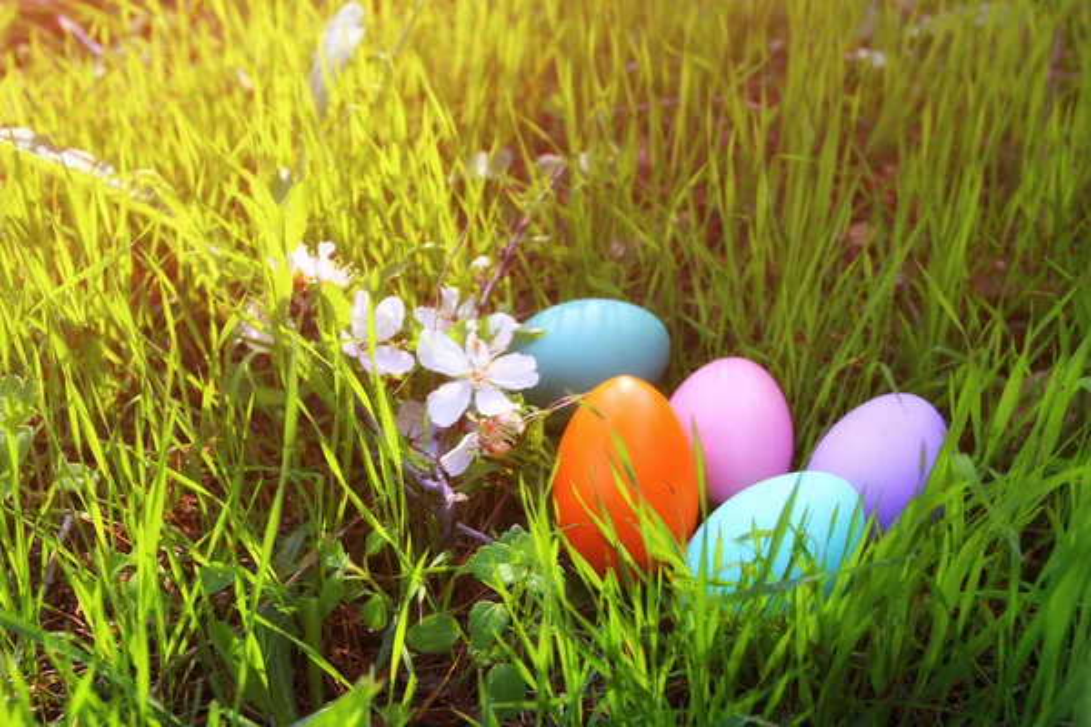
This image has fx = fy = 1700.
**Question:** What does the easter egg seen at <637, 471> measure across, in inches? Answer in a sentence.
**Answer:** The physical width of the easter egg seen at <637, 471> comes out to 1.6 inches.

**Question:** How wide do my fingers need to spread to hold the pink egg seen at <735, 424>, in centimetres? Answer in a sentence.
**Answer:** Width-wise, the pink egg seen at <735, 424> comes in at 4.0 centimetres.

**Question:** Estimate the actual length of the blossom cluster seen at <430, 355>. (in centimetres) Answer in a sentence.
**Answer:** A ruler laid along the blossom cluster seen at <430, 355> would read about 8.7 centimetres.

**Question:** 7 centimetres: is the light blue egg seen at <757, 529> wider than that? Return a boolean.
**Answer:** false

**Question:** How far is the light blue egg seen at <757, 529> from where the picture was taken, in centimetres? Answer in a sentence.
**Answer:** The light blue egg seen at <757, 529> has a depth from the camera of 47.1 centimetres.

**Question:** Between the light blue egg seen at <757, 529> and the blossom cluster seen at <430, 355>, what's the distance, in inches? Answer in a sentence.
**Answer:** From the light blue egg seen at <757, 529> to the blossom cluster seen at <430, 355> it is 4.5 inches.

